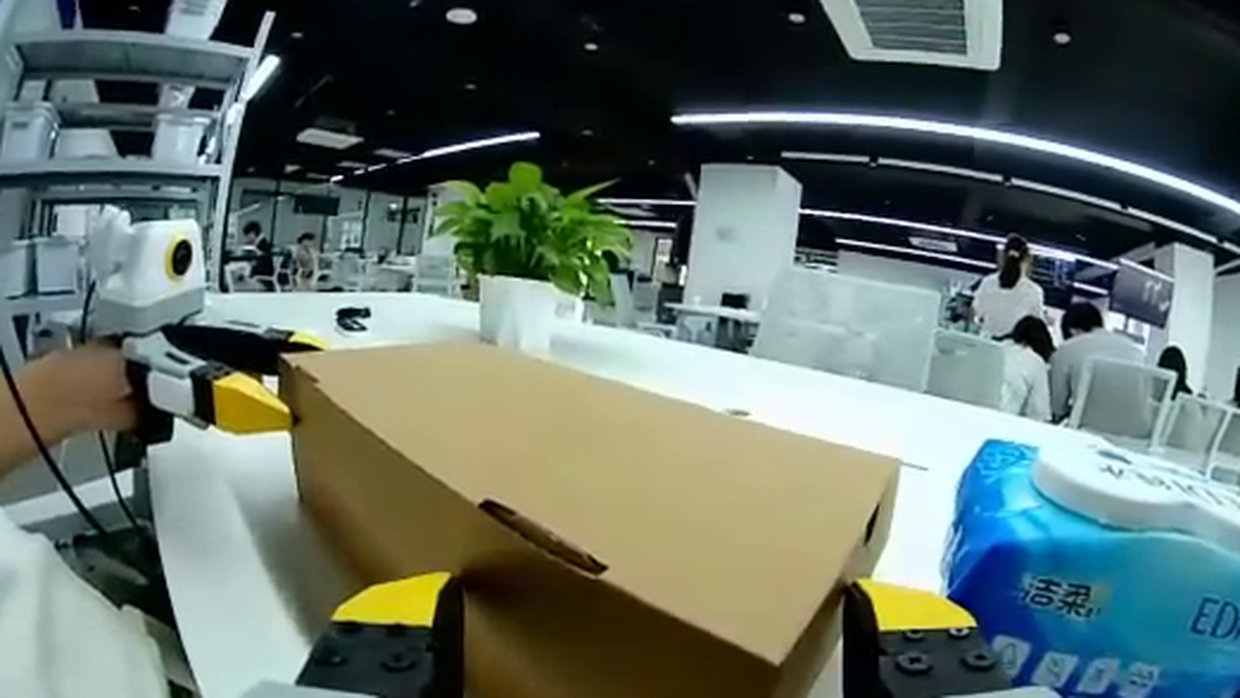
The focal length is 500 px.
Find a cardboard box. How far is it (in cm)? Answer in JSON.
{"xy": [652, 547], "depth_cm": 10.7}
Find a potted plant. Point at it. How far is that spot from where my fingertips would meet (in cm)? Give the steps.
Where the fingertips would meet: pixel (679, 563), depth ~ 12.8 cm
Potted plant: pixel (530, 243), depth ~ 82.1 cm
Forward = object depth - fingertip depth = 82.1 - 12.8 = 69.3 cm
Right of the fingertips ~ -19.2 cm
Down from the fingertips ~ -25.4 cm
Total distance = sqrt(forward**2 + right**2 + down**2) = sqrt(69.3**2 + (-19.2)**2 + (-25.4)**2) = 76.3 cm
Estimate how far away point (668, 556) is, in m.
0.104
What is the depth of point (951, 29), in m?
1.780
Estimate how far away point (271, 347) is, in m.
0.260
